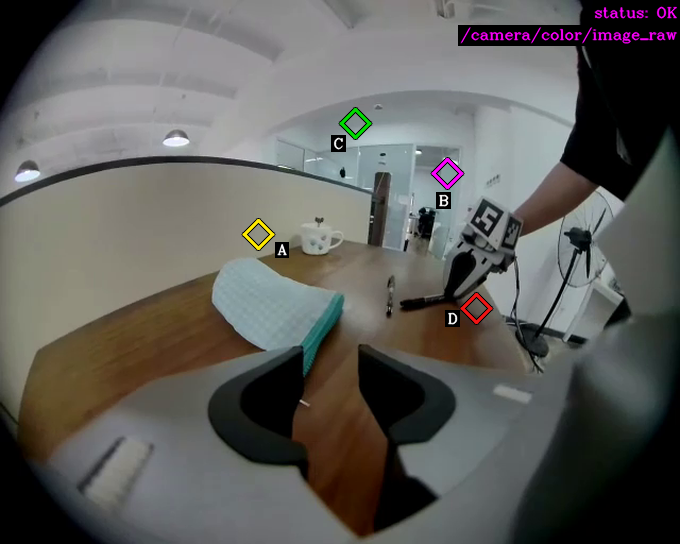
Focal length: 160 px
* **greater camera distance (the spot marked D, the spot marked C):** The spot marked C
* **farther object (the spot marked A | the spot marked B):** The spot marked B
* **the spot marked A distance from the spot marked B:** 13.1 ft
